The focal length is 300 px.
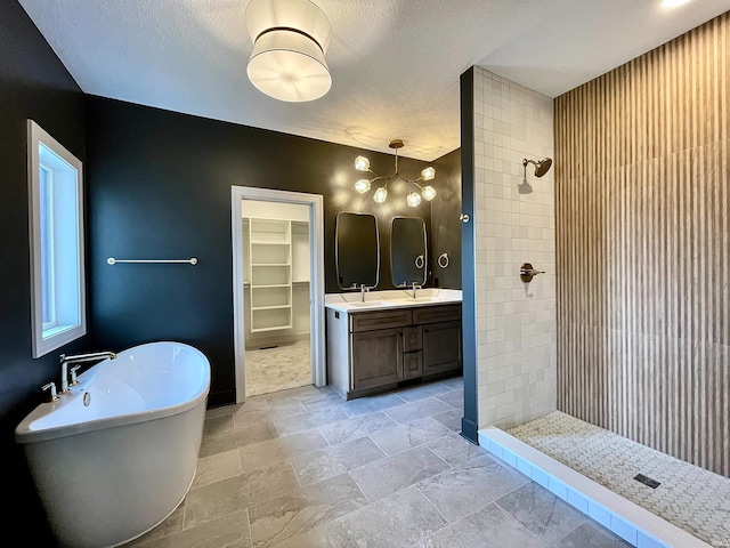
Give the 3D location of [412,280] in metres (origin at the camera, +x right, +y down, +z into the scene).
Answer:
(0.61, 0.08, 3.87)

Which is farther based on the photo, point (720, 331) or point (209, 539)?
point (720, 331)

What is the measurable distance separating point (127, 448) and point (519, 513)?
1.90 metres

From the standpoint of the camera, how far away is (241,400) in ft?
9.46

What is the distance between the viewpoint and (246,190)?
2.91m

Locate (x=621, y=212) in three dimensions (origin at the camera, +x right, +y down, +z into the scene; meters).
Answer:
(1.80, -0.43, 2.12)

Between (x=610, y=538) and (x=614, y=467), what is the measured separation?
0.61 meters

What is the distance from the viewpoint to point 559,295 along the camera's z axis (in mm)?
2527

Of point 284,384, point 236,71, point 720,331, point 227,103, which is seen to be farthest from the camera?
point 284,384

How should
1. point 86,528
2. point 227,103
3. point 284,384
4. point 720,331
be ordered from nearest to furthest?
point 86,528 → point 720,331 → point 227,103 → point 284,384

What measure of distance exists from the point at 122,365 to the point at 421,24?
3040 mm

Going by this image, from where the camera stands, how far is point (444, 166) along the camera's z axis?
3.79 meters

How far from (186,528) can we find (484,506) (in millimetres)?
1492

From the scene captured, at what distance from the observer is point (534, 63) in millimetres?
2094

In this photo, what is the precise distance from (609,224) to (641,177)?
0.34m

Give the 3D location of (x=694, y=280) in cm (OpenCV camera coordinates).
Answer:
(197, 4, 181)

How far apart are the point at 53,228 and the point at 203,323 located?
4.05 feet

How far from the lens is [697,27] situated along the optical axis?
69.1 inches

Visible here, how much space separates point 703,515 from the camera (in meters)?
1.46

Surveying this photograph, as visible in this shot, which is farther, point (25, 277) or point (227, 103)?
point (227, 103)

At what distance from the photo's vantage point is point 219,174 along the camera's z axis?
2.83 meters

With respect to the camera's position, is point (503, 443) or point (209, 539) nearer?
point (209, 539)

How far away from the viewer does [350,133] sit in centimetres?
311
